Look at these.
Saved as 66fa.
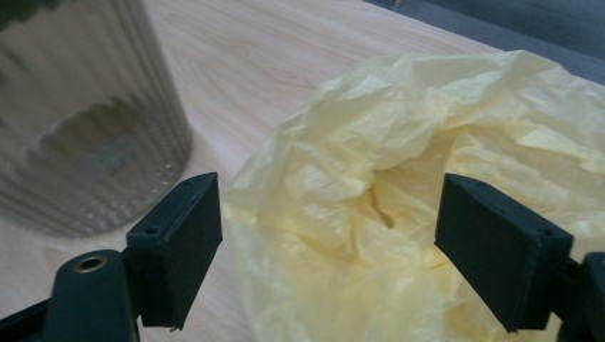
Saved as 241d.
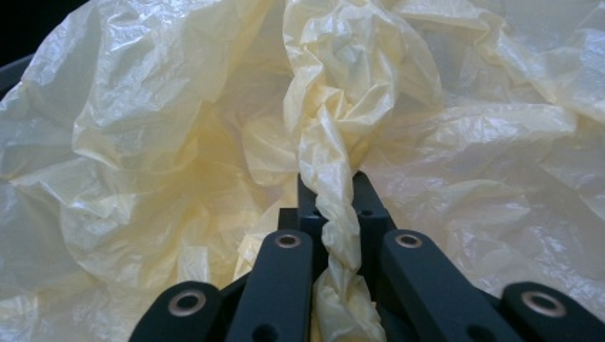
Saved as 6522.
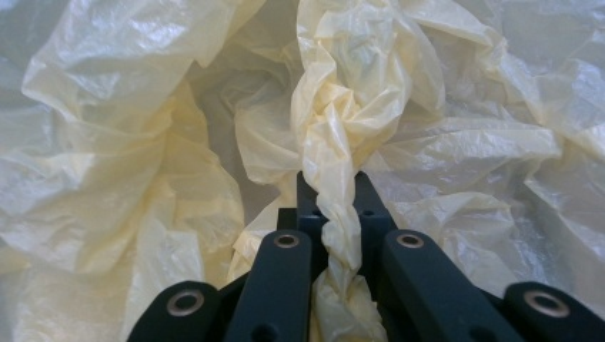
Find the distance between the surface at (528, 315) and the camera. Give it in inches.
Somewhere near 2.1 in.
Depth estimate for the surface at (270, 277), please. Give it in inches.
Roughly 2.4 in.
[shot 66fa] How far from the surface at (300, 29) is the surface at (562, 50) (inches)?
It's about 59.1 in.
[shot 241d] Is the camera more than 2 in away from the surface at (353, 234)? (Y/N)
Y
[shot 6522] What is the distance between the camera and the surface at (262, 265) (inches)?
Looks like 2.6 in.
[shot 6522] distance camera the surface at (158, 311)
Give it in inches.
The camera is 2.2 in from the surface at (158, 311).
